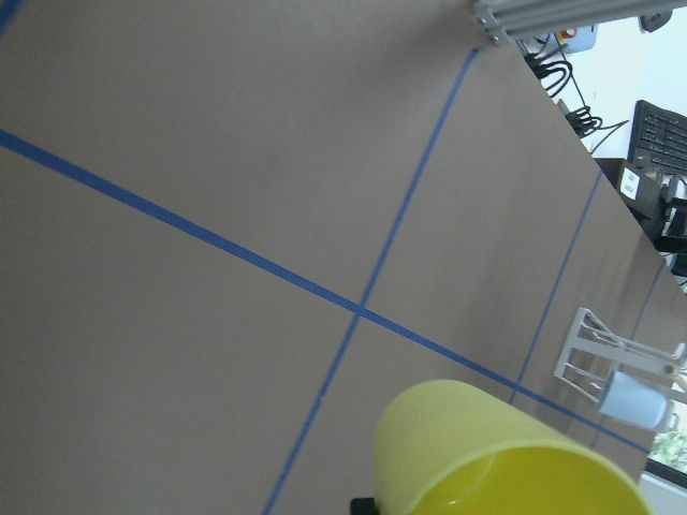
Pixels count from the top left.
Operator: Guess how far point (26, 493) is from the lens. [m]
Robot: 0.357 meters
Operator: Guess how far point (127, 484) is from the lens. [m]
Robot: 0.400 meters
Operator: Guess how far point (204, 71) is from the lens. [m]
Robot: 0.410 meters
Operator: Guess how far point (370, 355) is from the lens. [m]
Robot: 0.544 meters
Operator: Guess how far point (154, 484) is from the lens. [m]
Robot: 0.413 meters
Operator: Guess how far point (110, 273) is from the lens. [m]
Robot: 0.380 meters
